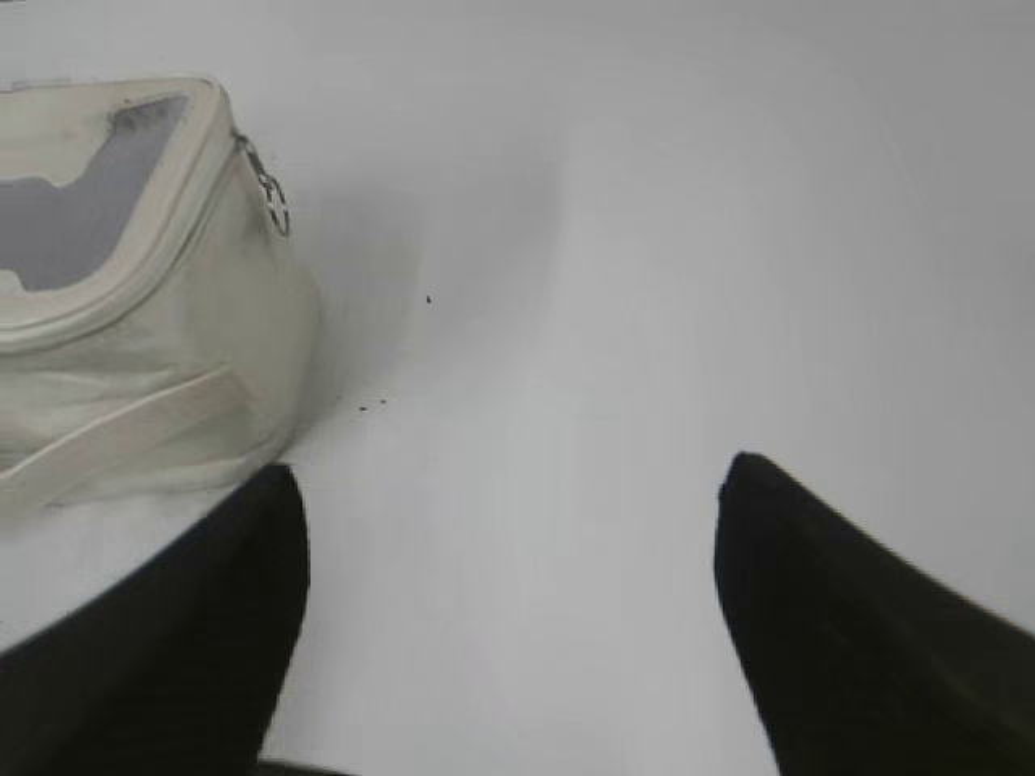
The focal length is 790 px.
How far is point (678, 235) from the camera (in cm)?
43.9
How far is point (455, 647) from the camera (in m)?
0.34
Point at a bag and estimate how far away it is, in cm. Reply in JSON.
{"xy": [159, 311], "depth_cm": 28.8}
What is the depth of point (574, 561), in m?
0.35
